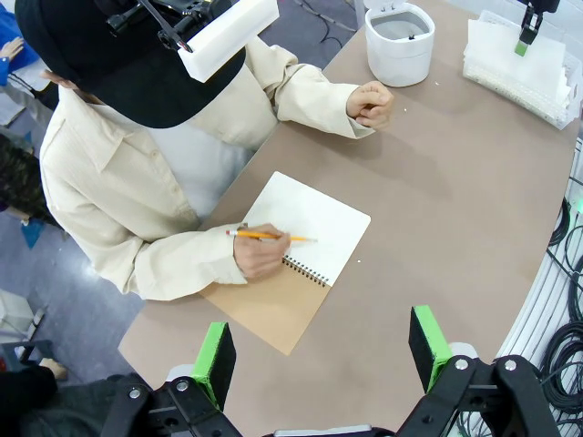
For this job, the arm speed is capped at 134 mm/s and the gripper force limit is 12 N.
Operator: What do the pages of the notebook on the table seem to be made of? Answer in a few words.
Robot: Paper
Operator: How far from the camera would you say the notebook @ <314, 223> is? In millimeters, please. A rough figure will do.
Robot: 592
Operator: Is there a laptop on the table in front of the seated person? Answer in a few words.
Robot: No, there isn't.
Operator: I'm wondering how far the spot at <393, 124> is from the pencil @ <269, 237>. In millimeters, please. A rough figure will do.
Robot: 338
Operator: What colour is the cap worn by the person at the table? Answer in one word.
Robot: Black
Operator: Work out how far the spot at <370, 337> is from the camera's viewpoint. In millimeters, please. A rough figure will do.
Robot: 513
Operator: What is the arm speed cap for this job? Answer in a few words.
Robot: 134 mm/s
